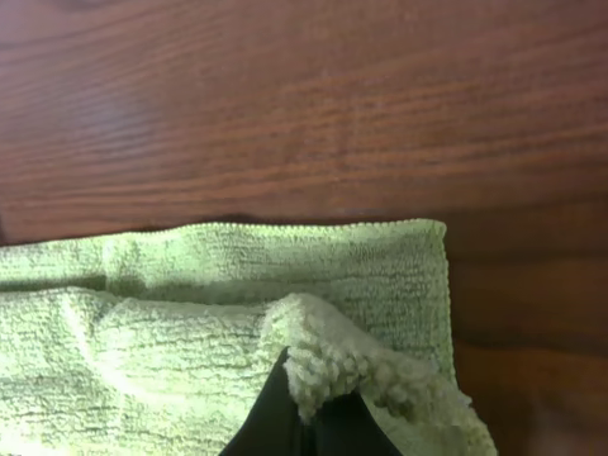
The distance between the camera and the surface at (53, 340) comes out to 18 centimeters.
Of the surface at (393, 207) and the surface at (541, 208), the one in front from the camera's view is the surface at (541, 208).
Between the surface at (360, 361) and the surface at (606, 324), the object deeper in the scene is the surface at (606, 324).
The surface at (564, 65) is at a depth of 13 centimeters.
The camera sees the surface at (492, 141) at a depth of 14 centimeters.
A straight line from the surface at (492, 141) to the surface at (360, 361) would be 9 centimeters long.
